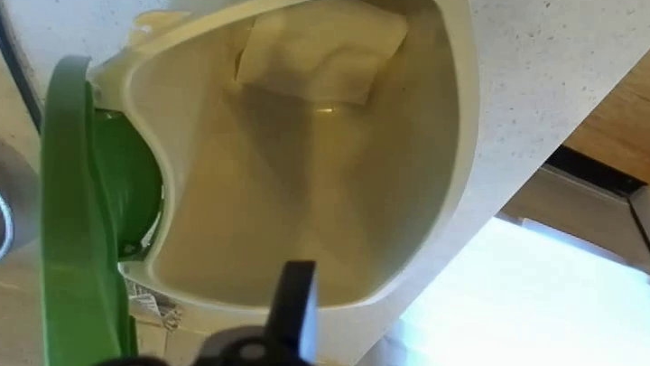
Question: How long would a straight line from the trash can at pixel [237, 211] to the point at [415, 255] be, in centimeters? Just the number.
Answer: 14.9

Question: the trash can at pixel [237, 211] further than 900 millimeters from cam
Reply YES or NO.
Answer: NO.

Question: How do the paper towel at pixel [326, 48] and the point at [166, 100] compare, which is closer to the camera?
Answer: point at [166, 100]

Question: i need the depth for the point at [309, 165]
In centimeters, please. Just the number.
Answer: 58.2

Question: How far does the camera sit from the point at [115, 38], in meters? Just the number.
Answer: 0.584

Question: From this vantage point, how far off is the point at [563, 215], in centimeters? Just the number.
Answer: 175.7

